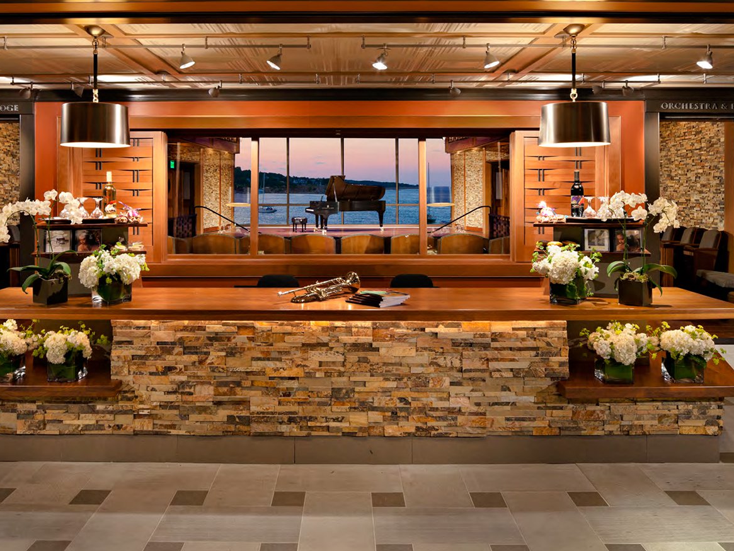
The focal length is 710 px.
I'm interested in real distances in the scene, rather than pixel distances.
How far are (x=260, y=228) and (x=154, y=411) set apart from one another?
9.30m

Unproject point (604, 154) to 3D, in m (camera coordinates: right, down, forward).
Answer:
(2.72, -1.39, 8.27)

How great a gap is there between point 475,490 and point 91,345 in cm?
270

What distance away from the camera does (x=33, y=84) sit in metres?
7.71

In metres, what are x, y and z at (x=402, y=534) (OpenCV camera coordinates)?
(0.18, 1.30, 3.60)

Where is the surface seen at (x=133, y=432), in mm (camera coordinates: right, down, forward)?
(-1512, 1017, 4566)

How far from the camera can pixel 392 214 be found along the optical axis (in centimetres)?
2343

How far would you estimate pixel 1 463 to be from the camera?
4.52m

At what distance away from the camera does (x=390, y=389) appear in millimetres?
4555

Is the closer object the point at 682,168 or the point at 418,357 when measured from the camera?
the point at 418,357

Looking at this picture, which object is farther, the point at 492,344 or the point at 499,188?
the point at 499,188

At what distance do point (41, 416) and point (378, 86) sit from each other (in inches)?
200

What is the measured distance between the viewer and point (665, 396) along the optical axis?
4.52 metres

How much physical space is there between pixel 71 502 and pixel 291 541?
134 cm

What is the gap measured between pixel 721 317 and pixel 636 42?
278 centimetres

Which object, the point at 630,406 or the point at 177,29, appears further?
the point at 177,29

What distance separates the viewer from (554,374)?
458 centimetres

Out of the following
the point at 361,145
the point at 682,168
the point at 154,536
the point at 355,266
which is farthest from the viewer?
the point at 361,145

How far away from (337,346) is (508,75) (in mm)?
4275

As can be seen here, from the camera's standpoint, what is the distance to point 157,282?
322 inches

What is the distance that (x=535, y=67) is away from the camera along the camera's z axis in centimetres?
710

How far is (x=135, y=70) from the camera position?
7083 mm

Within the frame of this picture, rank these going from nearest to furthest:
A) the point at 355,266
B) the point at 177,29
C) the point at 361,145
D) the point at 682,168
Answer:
the point at 177,29 < the point at 355,266 < the point at 682,168 < the point at 361,145
